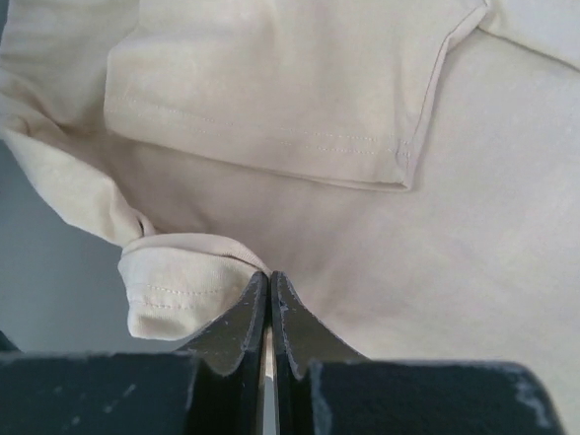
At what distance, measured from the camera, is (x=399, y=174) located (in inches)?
7.73

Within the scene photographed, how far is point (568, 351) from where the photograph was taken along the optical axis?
0.191 meters

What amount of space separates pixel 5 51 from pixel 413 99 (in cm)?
24.3

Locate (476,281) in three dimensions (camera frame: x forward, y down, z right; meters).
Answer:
(0.198, 0.033, 0.095)

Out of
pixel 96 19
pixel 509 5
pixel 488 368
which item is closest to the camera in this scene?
pixel 488 368

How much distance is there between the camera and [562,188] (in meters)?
0.188

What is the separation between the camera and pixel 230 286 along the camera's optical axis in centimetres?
14.6

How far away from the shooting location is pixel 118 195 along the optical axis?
166 mm

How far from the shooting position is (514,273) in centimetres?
19.4

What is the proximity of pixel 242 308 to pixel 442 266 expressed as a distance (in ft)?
0.441

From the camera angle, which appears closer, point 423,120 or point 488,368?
point 488,368

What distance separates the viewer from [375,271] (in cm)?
20.8

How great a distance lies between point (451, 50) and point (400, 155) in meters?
0.056

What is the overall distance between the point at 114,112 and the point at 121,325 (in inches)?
5.17

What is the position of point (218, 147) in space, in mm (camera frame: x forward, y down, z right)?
(219, -40, -41)

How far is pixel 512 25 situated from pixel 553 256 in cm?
11.4

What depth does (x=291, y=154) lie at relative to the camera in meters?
0.208

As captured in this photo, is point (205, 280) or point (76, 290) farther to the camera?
point (76, 290)

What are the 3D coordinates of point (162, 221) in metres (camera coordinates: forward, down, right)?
(0.231, 0.002, -0.077)

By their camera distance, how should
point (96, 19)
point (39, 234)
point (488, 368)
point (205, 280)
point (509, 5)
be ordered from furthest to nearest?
point (39, 234) > point (96, 19) > point (509, 5) > point (205, 280) > point (488, 368)

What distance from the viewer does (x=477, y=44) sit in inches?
7.54

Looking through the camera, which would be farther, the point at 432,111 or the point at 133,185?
the point at 133,185

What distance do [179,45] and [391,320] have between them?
0.628 feet
